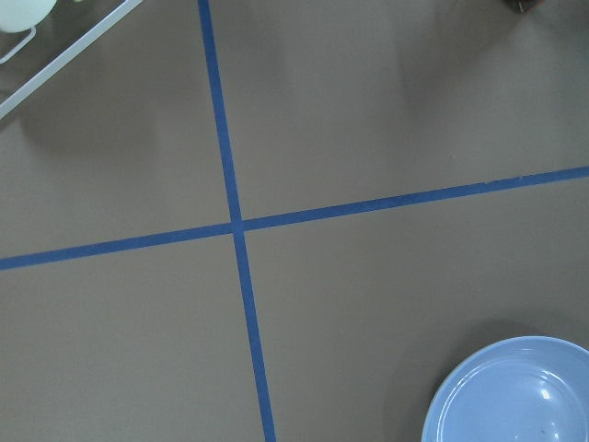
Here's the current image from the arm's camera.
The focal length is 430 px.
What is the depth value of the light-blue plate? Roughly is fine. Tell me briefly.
Somewhere near 39 cm.

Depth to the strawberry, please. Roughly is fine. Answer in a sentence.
I can't tell, because I don't see any strawberry.

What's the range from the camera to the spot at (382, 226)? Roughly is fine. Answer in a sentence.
It's 39 cm away.

